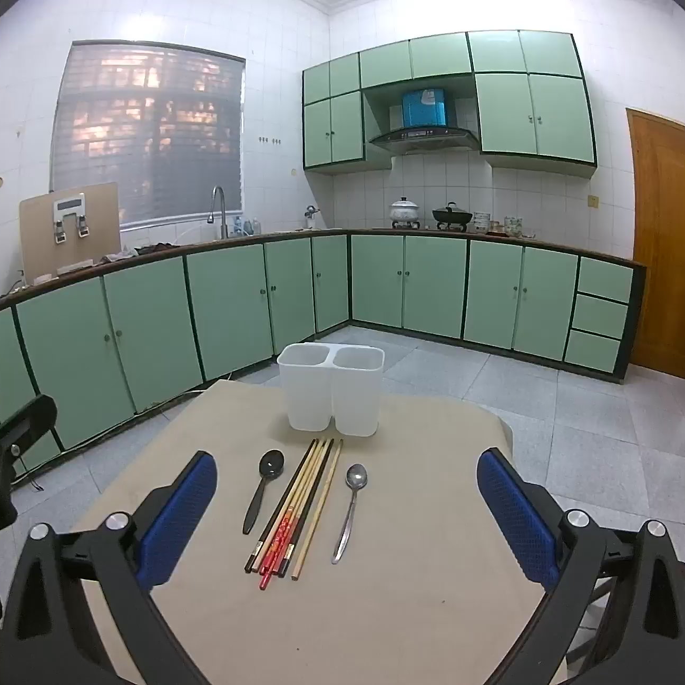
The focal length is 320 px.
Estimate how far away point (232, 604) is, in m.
0.23
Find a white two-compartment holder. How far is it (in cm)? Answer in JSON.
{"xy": [324, 379], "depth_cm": 45.3}
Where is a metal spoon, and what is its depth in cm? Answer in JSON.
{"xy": [356, 474], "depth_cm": 40.7}
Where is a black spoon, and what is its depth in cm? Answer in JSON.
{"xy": [272, 462], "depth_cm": 41.9}
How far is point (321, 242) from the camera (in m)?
2.16
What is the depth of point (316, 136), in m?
2.30
